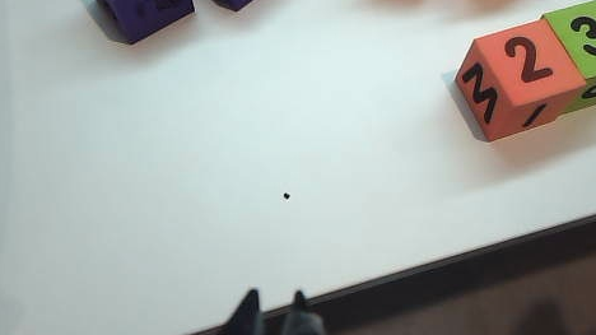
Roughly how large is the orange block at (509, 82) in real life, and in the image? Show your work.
Physical size ≈ 6.7 cm
Edge pixels: (469, 104), (565, 52)
Apparent size = √((565 - 469)² + (104 - 52)²) = 109 px
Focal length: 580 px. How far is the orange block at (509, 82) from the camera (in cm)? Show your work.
Distance = focal length · physical size / apparent size = 580 · 6.7 / 109 = 35.7 cm
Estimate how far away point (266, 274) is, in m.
0.33
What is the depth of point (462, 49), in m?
0.41
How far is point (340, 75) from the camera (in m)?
0.39
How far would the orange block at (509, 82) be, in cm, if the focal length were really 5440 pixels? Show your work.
Distance = focal length · physical size / apparent size = 5440 · 6.7 / 109 = 334.4 cm
